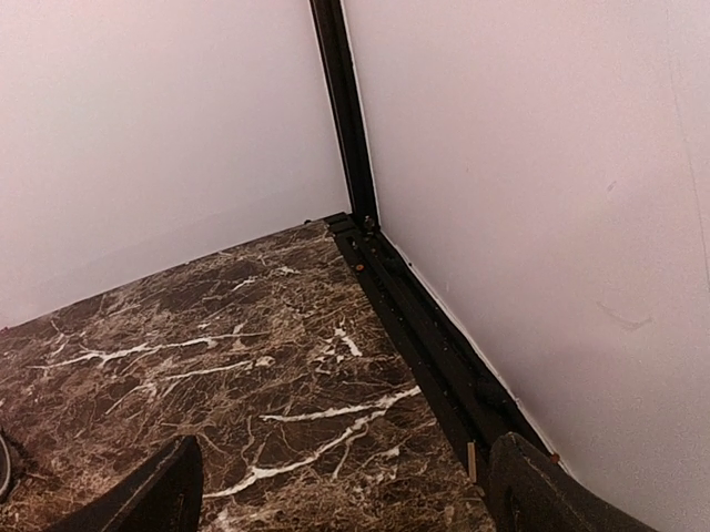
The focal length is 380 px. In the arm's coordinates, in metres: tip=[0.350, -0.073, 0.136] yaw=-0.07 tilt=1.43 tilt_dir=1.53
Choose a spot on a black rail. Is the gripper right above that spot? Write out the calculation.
Black rail: at (433, 344)
Going straight down, the gripper lands: below the image
Offset right in the image ≈ 0.049 m
Offset up in the image ≈ 0.173 m
Image right, in the arm's axes = (cos(yaw), sin(yaw)) = (cos(-0.07), sin(-0.07)) = (0.998, -0.070)
Image up, in the arm's axes = (-sin(yaw), cos(yaw)) = (0.070, 0.998)
Move = offset right × image right + offset up × image up = 0.049 × (0.998, -0.070) + 0.173 × (0.070, 0.998) = (0.061, 0.169) m
Goal = tip + move = (0.350, -0.073) + (0.061, 0.169) = (0.411, 0.096) m
Length of the move = √(0.061² + 0.169²) = 0.180 m
Lined up (within 0.02 m)? 0.180 ≥ 0.02, so no
